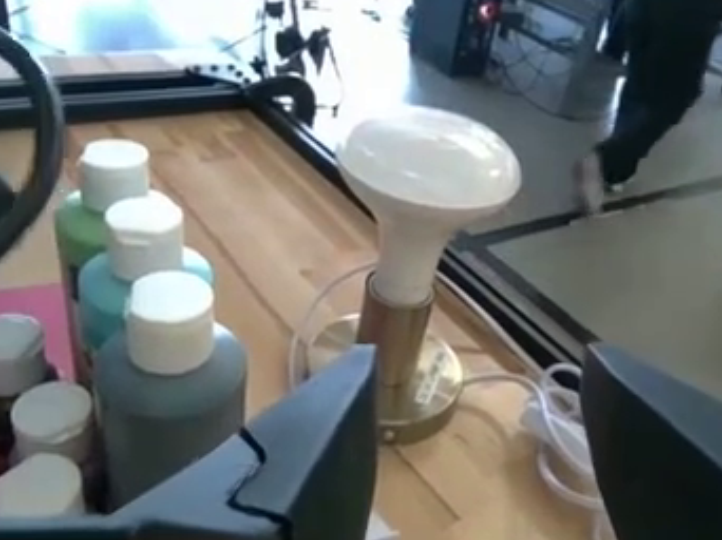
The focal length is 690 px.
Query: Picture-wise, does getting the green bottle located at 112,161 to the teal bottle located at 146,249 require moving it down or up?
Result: down
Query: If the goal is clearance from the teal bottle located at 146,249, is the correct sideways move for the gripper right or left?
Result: right
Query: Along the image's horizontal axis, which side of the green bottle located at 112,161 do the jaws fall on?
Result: right
